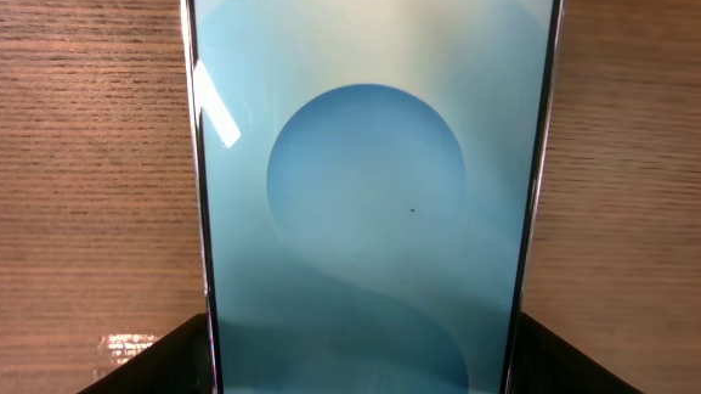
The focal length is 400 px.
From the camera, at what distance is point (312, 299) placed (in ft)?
0.294

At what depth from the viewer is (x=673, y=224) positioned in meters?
0.141

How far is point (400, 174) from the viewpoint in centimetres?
8.3

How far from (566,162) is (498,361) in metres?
0.076

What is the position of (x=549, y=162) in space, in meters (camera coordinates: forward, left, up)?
(0.132, -0.068, 0.012)

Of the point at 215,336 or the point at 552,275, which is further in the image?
the point at 552,275

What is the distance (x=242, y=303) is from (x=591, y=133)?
0.122 m

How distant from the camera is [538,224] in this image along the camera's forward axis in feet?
0.454

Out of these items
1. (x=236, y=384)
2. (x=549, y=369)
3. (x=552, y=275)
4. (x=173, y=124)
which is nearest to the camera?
(x=549, y=369)

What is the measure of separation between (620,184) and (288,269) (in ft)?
0.397

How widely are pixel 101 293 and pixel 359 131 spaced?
11.4cm

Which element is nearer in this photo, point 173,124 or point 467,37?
point 467,37

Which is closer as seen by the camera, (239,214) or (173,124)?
(239,214)

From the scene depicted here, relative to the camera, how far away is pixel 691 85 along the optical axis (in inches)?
5.01

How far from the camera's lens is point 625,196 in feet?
0.450

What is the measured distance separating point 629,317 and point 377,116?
5.61 inches

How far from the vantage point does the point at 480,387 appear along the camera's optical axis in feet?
0.306

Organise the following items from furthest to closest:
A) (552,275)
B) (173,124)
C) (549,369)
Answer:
1. (552,275)
2. (173,124)
3. (549,369)

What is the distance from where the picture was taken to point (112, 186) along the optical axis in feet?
0.418

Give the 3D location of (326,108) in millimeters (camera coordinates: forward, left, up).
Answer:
(80, 5, 18)

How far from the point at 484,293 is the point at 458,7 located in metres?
0.061

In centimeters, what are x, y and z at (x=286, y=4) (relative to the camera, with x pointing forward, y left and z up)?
(7.6, 1.2, 3.7)

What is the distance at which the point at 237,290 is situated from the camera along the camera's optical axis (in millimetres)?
88
